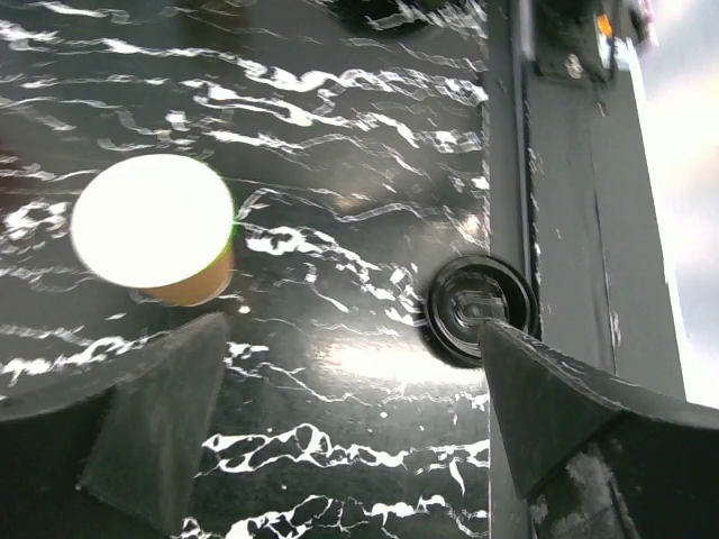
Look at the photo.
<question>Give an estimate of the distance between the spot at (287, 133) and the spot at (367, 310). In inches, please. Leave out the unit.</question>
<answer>7.1</answer>
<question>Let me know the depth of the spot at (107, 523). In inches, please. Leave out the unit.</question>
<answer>3.2</answer>
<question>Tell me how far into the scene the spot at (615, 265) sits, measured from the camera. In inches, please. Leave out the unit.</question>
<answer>15.1</answer>
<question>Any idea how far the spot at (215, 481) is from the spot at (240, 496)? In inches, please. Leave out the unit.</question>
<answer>0.8</answer>
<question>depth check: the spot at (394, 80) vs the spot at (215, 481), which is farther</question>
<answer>spot at (394, 80)</answer>
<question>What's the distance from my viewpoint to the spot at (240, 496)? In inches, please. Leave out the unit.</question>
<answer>11.7</answer>
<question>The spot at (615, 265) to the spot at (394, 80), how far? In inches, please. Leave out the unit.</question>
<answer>10.6</answer>
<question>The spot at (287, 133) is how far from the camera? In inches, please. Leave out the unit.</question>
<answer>15.8</answer>
